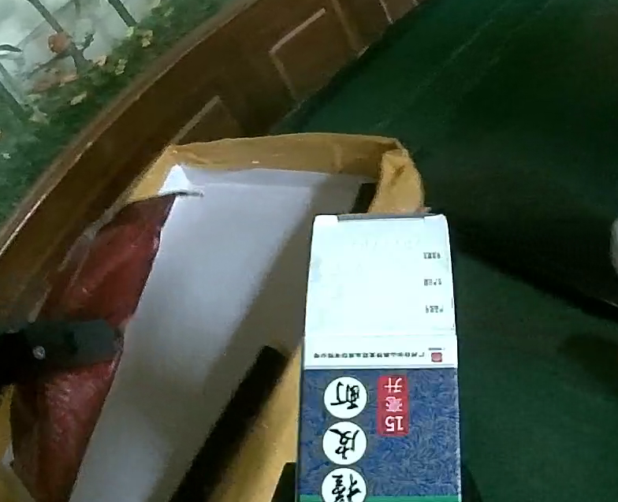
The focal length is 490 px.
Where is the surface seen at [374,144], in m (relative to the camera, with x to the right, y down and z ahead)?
(0.040, -0.069, 0.306)

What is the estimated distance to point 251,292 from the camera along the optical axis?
312 mm

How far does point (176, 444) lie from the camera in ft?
0.852

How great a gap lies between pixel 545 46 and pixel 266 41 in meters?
0.924

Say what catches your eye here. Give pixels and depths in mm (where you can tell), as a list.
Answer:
- box (225,306): 315 mm
- black stick (217,463)
- green felt table (540,132): 312 mm
- red packet (98,274): 197 mm

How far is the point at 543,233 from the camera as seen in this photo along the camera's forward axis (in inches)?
9.99

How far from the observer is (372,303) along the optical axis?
0.108 metres

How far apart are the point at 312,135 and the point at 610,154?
0.202m

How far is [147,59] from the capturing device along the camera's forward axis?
100.8 cm

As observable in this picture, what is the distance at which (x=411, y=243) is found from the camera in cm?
11.4

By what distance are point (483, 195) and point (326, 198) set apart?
0.107 metres

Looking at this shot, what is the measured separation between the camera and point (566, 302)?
0.220 m

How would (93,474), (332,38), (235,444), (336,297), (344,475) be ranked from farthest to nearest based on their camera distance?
(332,38)
(93,474)
(235,444)
(336,297)
(344,475)

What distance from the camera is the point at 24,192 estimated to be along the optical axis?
0.883 metres

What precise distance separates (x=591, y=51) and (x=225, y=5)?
983mm

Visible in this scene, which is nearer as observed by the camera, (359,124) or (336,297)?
(336,297)

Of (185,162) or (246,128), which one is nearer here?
(185,162)

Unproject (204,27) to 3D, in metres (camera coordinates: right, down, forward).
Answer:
(-0.260, -0.542, 1.066)
